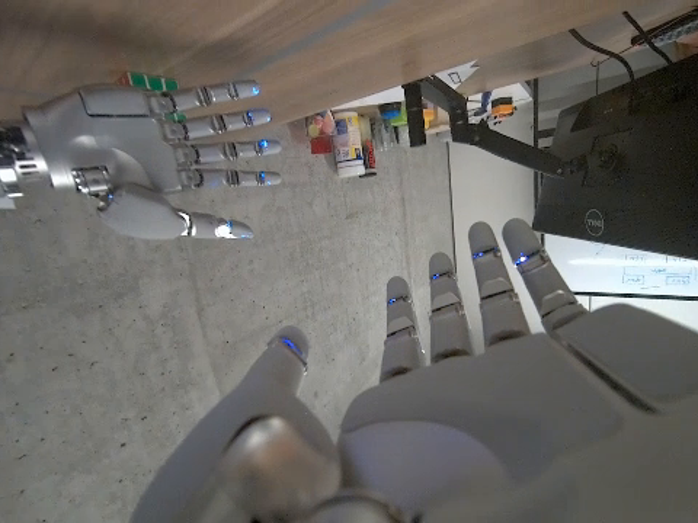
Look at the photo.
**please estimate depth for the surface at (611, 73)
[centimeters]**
195.9 centimeters.

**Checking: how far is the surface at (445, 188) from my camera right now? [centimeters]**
261.0 centimeters.

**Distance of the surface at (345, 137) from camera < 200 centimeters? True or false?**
True.

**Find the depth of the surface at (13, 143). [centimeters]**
26.3 centimeters.

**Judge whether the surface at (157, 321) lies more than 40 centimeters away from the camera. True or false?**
True.

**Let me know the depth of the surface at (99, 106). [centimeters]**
29.9 centimeters.

